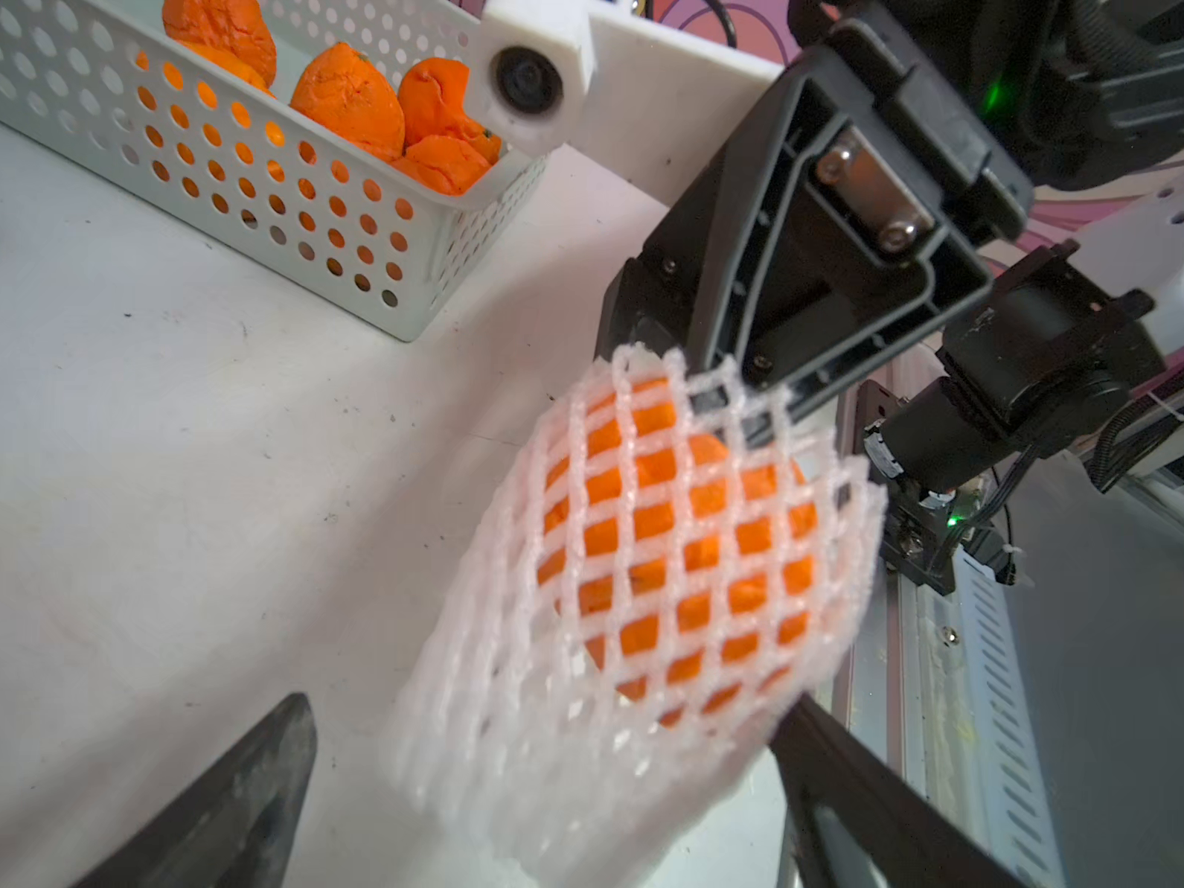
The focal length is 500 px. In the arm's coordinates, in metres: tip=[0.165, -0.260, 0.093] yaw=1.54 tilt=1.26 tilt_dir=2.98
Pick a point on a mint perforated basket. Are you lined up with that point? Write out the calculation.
Mint perforated basket: at (76, 69)
Going straight down, the gripper lands at: (439, 805)
Gap right in the image: about -0.202 m
Gap up in the image: about 0.220 m
Image right, in the arm's axes = (cos(yaw), sin(yaw)) = (cos(1.54), sin(1.54)) = (0.031, 1.000)
Image up, in the arm's axes = (-sin(yaw), cos(yaw)) = (-1.000, 0.031)
Move = gap right * image right + gap up * image up = -0.202 * (0.031, 1.000) + 0.220 * (-1.000, 0.031) = (-0.226, -0.195) m
New position = tip + move = (0.165, -0.260) + (-0.226, -0.195) = (-0.061, -0.455) m
Distance to move = sqrt((-0.226)^2 + (-0.195)^2) = 0.298 m
Lined up (within 0.02 m)? 0.298 >= 0.02, so no
